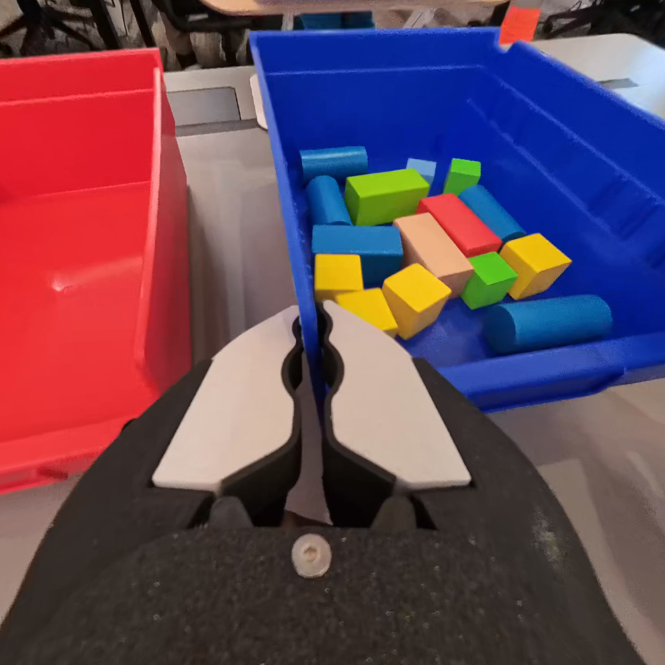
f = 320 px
<question>what depth is the surface at 539,497 at
In centimetres, please. Answer in a sentence.</question>
<answer>The camera is 6.3 cm from the surface at 539,497.</answer>
<question>Quick one: depth of the surface at 104,528? In centimetres, please. Tell me briefly.</question>
<answer>Roughly 5.4 cm.</answer>
<question>Let me check the distance from the surface at 539,497 to the surface at 104,528. In centimetres, please. Tell me briefly.</question>
<answer>roughly 7.8 cm</answer>
<question>i need the depth for the surface at 388,407
In centimetres, please. Answer in a sentence.</question>
<answer>The depth is 8.0 cm.</answer>
<question>If I'm looking through this camera, how far away is the surface at 345,358? In centimetres, please. Answer in a sentence.</question>
<answer>It's about 9.5 cm away.</answer>
<question>Which object has the greater depth, the surface at 62,313 or the surface at 272,506? Tell me briefly.</question>
<answer>Farther: the surface at 62,313</answer>
